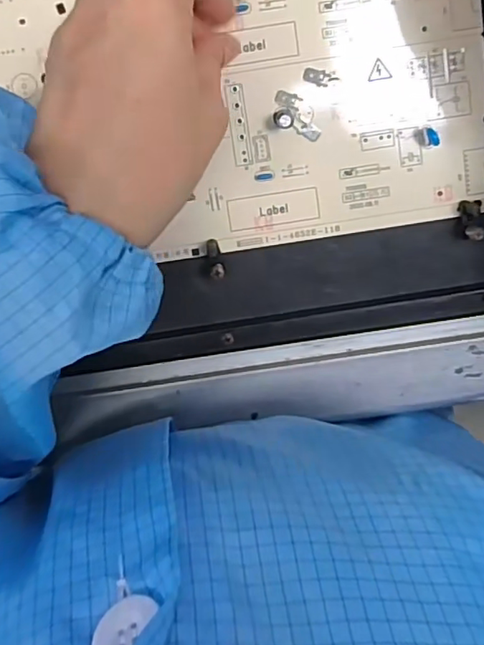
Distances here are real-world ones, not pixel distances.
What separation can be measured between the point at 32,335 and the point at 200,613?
0.302 ft

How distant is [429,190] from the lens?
0.916 ft

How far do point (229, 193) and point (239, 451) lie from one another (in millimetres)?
123

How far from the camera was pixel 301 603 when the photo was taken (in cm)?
18.1

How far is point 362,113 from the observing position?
263 millimetres

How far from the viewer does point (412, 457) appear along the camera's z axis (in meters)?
0.227

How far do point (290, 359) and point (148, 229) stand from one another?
0.469 ft

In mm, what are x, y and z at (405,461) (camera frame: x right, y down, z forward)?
(61, 48, 224)

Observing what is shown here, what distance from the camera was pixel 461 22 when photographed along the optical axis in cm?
24.9

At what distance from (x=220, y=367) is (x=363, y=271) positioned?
0.092 m

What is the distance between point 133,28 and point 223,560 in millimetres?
169

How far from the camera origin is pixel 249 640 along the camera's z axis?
17.5 cm

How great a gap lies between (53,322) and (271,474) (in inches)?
3.98

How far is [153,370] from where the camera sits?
306mm

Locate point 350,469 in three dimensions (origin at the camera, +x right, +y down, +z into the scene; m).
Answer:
(0.039, 0.050, 0.220)

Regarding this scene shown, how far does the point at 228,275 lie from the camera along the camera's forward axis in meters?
0.289

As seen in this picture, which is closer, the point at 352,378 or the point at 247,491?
the point at 247,491

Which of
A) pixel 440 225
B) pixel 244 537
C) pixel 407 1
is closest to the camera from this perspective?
pixel 244 537

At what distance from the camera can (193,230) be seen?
0.282 meters

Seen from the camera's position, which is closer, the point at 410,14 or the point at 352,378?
the point at 410,14

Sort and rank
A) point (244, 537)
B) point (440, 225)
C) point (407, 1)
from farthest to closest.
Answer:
point (440, 225)
point (407, 1)
point (244, 537)

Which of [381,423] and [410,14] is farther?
[381,423]

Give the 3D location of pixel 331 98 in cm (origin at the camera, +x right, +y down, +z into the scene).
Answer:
(4.6, -11.3, 26.0)
